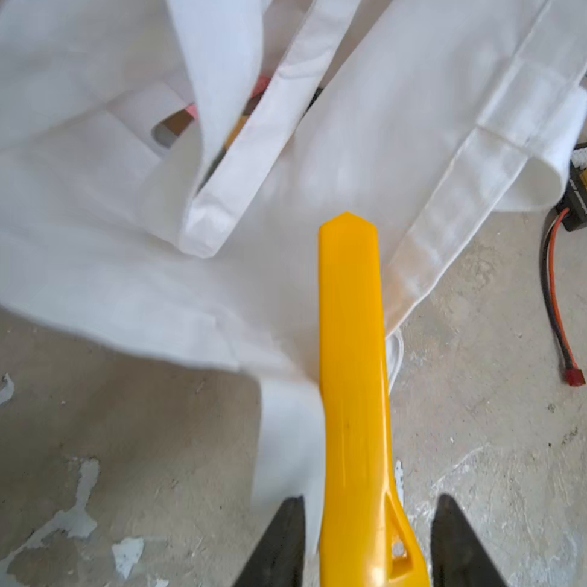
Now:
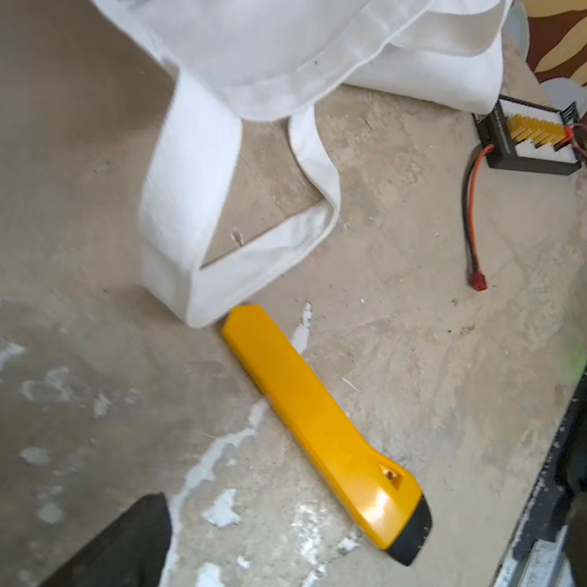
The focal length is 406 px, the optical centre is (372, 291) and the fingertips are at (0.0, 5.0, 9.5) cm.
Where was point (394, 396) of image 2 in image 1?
[500, 538]
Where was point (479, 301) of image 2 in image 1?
[579, 398]
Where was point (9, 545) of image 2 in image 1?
out of view
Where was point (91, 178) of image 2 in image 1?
[193, 400]
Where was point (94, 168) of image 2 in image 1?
[194, 389]
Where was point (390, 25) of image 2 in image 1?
[440, 254]
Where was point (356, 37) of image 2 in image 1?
[409, 265]
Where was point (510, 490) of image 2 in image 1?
out of view
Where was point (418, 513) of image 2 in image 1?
out of view
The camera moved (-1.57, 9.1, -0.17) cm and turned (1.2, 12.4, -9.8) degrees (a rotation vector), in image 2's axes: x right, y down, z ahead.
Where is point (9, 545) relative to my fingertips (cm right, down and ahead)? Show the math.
Same point in image 1: out of view, so can't triangulate
Depth ≈ 14.9 cm
Right of the camera ≈ -13.3 cm
Down from the camera ≈ 8.7 cm
From the fingertips = (right, down, depth) − fingertips = (-13.3, 8.7, 14.9) − (0.0, 5.0, 9.5) = (-13.3, 3.7, 5.4) cm
Would the fingertips close on that exact spot? no
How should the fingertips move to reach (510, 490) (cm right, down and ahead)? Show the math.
Same point in image 1: out of view, so can't triangulate
Depth ≈ 28.5 cm
Right of the camera ≈ 9.7 cm
Down from the camera ≈ 13.1 cm
From the fingertips = (right, down, depth) − fingertips = (9.7, 13.1, 28.5) − (0.0, 5.0, 9.5) = (9.7, 8.1, 19.0) cm
Would the fingertips close on that exact spot? no
